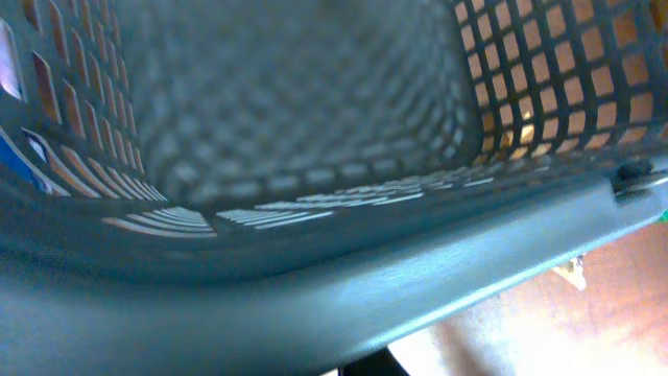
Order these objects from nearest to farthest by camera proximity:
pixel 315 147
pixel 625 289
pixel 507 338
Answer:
pixel 315 147
pixel 507 338
pixel 625 289

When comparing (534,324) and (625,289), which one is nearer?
(534,324)

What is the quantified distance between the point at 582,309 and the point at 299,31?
54.5cm

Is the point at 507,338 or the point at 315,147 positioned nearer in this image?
the point at 315,147

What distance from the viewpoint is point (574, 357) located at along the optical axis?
18.60 inches

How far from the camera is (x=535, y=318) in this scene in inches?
17.81

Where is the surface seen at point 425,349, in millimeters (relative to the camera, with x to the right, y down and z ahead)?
(101, 181, 378)

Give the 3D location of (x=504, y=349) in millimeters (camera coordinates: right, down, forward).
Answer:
(214, 203, 424)

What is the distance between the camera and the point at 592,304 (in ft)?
1.650

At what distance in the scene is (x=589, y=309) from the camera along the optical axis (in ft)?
1.634

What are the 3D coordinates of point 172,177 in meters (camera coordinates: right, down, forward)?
(-0.134, -0.009, 0.280)

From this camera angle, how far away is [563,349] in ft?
1.526

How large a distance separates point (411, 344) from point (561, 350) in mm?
250

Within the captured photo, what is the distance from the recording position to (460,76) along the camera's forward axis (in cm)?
39.5

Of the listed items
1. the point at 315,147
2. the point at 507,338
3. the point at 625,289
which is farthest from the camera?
the point at 625,289

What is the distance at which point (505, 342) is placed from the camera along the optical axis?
0.426 m

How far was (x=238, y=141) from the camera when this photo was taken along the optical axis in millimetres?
308

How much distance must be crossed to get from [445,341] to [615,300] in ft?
1.118

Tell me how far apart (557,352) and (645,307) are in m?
0.229

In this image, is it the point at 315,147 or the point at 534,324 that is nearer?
the point at 315,147

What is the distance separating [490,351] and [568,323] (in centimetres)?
15.5

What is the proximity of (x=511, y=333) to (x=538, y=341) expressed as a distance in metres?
0.050

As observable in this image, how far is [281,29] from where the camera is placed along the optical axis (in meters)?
0.334
